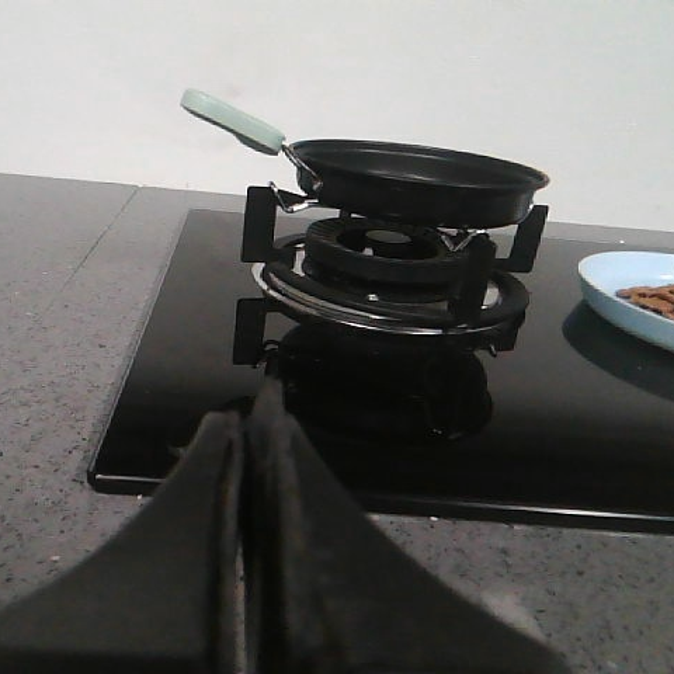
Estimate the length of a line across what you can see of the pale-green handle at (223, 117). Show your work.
True span ≈ 6.2 cm
Edge pixels: (182, 97), (281, 146)
Apparent span = sqrt((281 - 182)^2 + (146 - 97)^2) = 110 px
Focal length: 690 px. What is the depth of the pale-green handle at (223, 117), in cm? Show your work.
Depth = focal length * true span / apparent span = 690 * 6.2 / 110 = 38.9 cm
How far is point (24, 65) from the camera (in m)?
0.686
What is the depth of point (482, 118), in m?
0.706
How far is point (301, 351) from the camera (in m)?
0.365
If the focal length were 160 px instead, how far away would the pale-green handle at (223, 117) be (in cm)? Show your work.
Depth = focal length * true span / apparent span = 160 * 6.2 / 110 = 9.0 cm
